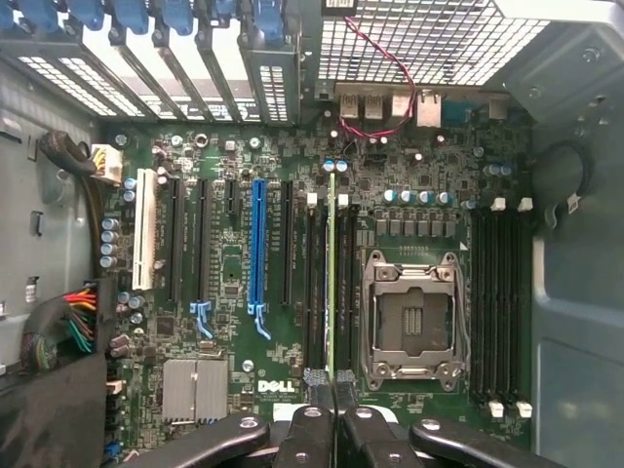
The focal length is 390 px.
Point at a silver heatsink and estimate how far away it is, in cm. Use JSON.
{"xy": [195, 388], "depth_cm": 27.2}
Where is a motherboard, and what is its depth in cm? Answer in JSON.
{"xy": [225, 292], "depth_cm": 28.2}
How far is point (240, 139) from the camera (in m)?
0.289
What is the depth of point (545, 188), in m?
0.276
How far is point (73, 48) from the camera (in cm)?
18.3
